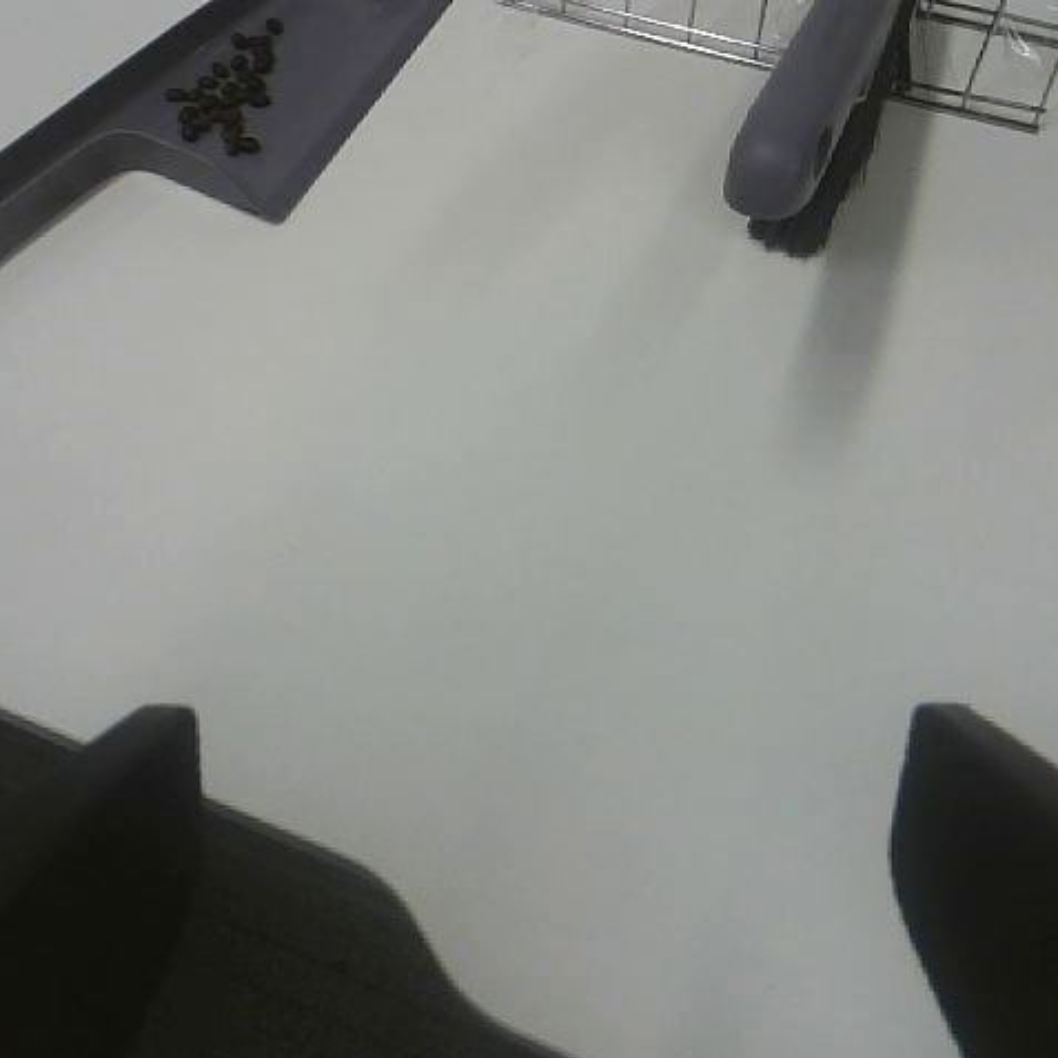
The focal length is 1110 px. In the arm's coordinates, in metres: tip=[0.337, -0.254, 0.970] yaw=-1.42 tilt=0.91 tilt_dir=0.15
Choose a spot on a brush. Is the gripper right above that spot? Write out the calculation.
Brush: pixel (819, 114)
Spot straight below the gripper: (538, 1027)
Error right in the image ≈ 0.090 m
Error up in the image ≈ 0.251 m
Image right, in the arm's axes = (cos(yaw), sin(yaw)) = (cos(-1.42), sin(-1.42)) = (0.150, -0.989)
Image up, in the arm's axes = (-sin(yaw), cos(yaw)) = (0.989, 0.150)
Move = error right × image right + error up × image up = 0.090 × (0.150, -0.989) + 0.251 × (0.989, 0.150) = (0.262, -0.051) m
New position = tip + move = (0.337, -0.254) + (0.262, -0.051) = (0.599, -0.305) m
Distance to move = √(0.262² + (-0.051)²) = 0.267 m
Lined up (within 0.02 m)? 0.267 ≥ 0.02, so no
